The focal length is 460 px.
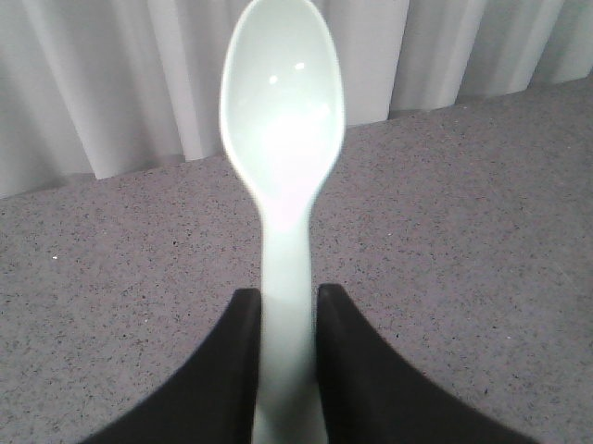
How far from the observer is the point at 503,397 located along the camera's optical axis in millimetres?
429

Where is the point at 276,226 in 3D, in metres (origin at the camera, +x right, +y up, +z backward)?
(-0.002, -0.006, -0.121)

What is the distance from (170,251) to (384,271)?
0.823 feet

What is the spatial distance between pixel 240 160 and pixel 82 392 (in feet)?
1.312

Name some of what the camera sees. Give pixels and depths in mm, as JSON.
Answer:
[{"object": "spoon", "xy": [283, 120], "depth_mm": 162}]

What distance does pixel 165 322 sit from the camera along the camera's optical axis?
0.488 m

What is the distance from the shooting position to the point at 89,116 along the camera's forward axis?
57.4 cm

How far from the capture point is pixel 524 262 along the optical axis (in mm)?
528

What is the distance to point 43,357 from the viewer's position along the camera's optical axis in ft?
1.527

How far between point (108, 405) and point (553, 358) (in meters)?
0.427

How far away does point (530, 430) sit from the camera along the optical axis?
409mm

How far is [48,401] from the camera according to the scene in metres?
0.436

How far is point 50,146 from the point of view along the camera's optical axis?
2.073 feet

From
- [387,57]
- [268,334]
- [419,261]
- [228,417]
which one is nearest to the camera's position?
[228,417]

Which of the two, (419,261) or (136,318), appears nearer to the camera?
(136,318)

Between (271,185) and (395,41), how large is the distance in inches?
21.12

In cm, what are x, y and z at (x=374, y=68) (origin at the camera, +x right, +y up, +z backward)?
(12.5, 18.9, -64.6)

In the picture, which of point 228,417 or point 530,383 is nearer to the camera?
point 228,417
